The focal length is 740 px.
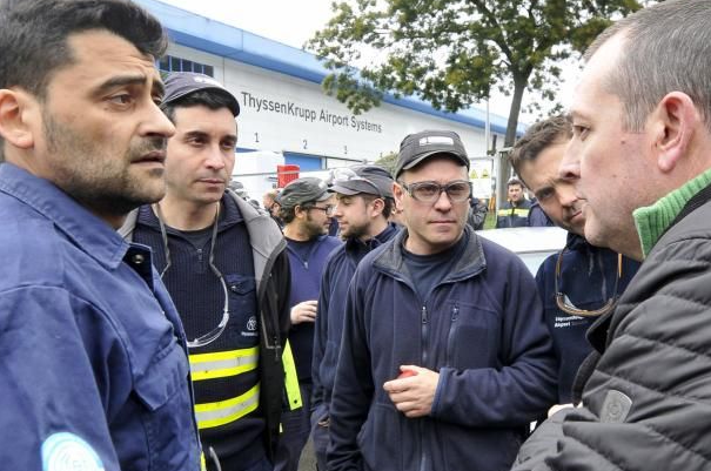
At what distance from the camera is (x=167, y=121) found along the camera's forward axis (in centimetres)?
160

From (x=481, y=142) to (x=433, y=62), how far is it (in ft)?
146

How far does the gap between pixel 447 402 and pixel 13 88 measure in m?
1.61

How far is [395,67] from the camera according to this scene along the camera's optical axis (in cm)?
2045

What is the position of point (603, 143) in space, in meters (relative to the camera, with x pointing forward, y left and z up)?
(1.41, -0.47, 0.17)

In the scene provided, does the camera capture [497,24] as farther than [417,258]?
Yes

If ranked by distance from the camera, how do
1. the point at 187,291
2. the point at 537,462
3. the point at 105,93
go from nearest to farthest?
the point at 537,462 → the point at 105,93 → the point at 187,291

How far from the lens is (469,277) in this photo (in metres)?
2.64

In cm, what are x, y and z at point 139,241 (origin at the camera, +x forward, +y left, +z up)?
(273, 79, -2)

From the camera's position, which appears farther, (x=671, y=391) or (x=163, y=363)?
(x=163, y=363)

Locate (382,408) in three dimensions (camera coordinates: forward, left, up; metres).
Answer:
(2.65, -0.10, -0.63)

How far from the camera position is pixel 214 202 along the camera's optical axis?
286 cm

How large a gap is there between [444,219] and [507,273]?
302 mm

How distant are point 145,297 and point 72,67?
452mm

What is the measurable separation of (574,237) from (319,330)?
1.38 meters

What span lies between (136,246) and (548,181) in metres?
1.93

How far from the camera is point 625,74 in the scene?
1379 millimetres

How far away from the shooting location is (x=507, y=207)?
1550 cm

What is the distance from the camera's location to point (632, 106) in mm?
1361

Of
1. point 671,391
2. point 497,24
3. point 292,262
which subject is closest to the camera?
point 671,391

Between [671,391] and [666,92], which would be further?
[666,92]

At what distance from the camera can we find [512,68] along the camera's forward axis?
19397 millimetres

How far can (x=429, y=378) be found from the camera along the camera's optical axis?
247 centimetres
